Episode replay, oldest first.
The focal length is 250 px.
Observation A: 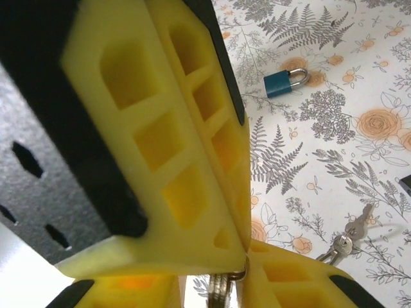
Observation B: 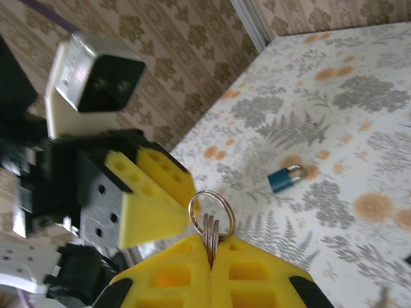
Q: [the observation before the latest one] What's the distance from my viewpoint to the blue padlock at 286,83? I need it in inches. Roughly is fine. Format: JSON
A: {"answer_in": 14}
